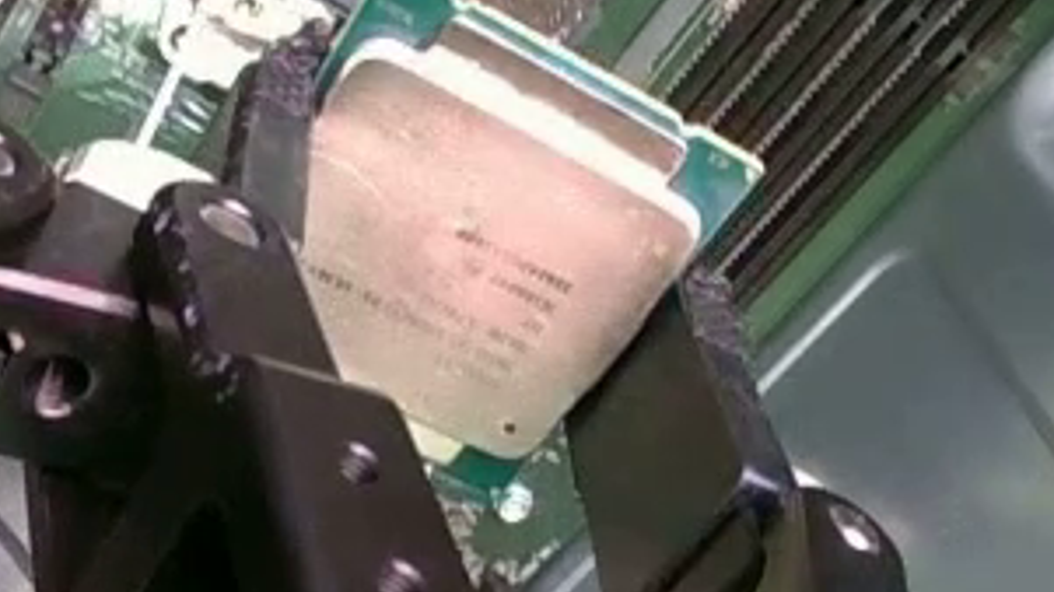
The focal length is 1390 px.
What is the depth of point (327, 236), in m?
0.146
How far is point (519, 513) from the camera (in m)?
0.280
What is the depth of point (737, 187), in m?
0.149
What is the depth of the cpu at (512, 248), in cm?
15.1
